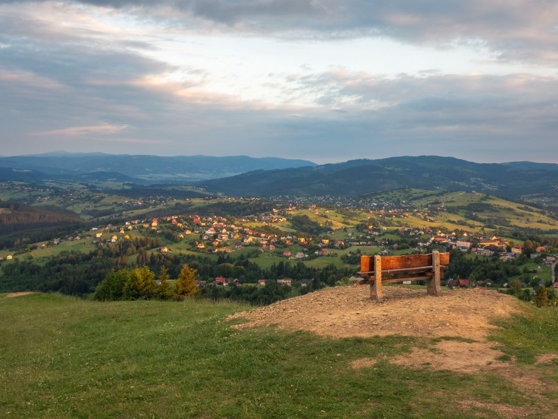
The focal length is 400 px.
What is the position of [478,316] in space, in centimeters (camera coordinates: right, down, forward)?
(653, 350, 1266)

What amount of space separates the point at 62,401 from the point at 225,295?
171 ft

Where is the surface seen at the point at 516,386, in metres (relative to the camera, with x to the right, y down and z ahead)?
(5.00, 3.71, 8.13)

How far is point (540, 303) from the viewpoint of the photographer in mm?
23476

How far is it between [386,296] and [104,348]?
11.1 meters

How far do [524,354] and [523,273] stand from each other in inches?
2498

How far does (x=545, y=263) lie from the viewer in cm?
6769

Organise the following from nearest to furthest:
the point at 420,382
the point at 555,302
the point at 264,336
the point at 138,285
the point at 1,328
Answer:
the point at 420,382 → the point at 264,336 → the point at 555,302 → the point at 1,328 → the point at 138,285

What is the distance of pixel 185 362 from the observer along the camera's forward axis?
12245 millimetres

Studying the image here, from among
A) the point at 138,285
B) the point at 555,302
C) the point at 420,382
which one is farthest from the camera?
the point at 138,285

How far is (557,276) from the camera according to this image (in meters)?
57.2

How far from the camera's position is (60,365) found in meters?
14.1

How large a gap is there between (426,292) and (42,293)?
107ft

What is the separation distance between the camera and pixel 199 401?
30.5 ft

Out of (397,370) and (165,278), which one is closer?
(397,370)

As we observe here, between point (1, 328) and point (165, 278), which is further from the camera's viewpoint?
point (165, 278)

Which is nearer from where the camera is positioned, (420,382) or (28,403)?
(420,382)

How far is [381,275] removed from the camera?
15954 mm

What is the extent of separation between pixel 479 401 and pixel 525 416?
0.87 metres

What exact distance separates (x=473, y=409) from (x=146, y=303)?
24.3 metres

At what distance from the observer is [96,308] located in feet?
84.5

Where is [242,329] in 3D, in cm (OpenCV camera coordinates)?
(-128, 434, 1481)

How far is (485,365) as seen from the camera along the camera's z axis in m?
9.33
